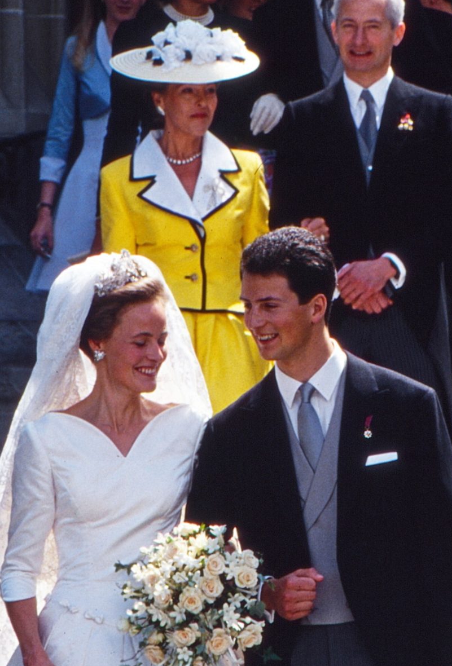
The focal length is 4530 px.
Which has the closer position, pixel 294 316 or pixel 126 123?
pixel 294 316

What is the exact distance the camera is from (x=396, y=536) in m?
10.5

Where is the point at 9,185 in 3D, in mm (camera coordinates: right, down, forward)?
(-1006, -686, 21109)

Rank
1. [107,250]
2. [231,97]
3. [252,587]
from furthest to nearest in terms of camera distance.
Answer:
[231,97] → [107,250] → [252,587]

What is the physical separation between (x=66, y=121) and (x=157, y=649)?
829 centimetres

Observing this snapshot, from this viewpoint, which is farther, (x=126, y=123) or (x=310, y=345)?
(x=126, y=123)

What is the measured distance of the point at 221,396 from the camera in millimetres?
13567

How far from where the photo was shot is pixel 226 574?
33.4 ft

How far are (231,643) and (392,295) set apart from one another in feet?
13.6

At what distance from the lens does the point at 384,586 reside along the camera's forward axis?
10356 mm

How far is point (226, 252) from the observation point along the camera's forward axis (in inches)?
541

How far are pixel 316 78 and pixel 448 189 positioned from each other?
204cm

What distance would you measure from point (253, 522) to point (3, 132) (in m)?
10.8

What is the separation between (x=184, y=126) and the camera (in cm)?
1371

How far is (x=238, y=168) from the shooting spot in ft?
45.8

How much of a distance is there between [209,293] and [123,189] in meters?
0.41

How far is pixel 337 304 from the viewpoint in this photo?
1437cm

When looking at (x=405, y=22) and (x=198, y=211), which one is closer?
(x=198, y=211)

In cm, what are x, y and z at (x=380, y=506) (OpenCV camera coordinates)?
(36, 40, 1043)

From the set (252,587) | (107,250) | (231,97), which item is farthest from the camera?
(231,97)

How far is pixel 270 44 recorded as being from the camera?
645 inches

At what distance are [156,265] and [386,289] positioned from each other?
160cm

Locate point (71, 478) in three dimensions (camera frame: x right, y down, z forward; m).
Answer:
(-0.37, 0.35, 10.95)
